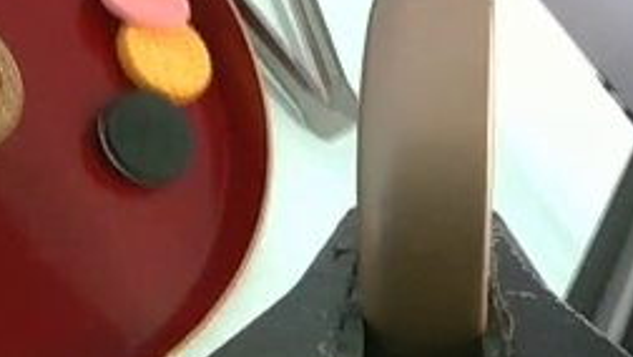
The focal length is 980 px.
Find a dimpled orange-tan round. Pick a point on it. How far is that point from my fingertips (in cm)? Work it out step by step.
Where the fingertips would meet: at (423, 232), depth ≈ 14.9 cm
Dimpled orange-tan round: at (162, 59), depth ≈ 47.3 cm
Forward = object depth − fingertip depth = 47.3 − 14.9 = 32.4 cm
Right of the fingertips ≈ -13.0 cm
Down from the fingertips ≈ -4.5 cm
Total distance = √(forward² + right² + down²) = √(32.4² + (-13.0)² + (-4.5)²) = 35.2 cm
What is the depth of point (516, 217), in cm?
64.3
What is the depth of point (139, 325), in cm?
41.1
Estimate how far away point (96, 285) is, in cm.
40.7
